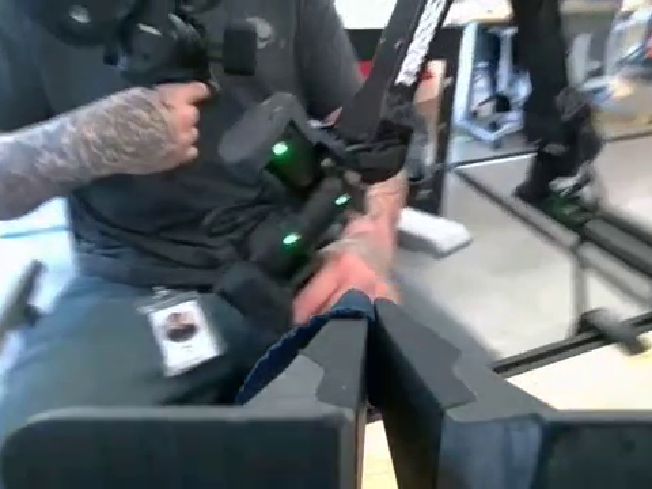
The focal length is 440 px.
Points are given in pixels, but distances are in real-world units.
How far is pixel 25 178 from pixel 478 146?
10.123 ft

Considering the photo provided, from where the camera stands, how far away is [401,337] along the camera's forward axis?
0.082 meters

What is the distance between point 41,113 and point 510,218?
2.242 meters

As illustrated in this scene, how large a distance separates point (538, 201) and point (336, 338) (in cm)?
65.6

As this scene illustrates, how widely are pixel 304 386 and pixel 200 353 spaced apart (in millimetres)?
418

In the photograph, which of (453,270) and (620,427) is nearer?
(620,427)

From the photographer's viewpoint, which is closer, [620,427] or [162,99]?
[620,427]

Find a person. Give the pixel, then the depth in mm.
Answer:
(155, 204), 499 mm

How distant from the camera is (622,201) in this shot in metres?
2.477

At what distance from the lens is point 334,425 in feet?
0.114

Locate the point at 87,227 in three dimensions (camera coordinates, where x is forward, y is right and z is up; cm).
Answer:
(53.0, -28.5, 2.0)

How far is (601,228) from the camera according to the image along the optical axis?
583 millimetres

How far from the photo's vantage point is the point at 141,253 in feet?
1.753

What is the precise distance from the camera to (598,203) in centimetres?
61.4

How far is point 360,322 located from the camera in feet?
0.292

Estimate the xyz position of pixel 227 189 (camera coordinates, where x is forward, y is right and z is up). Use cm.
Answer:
(51.3, -11.4, 6.4)

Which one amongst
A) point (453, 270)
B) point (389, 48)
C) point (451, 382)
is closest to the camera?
point (451, 382)

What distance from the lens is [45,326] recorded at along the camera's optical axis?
507 mm
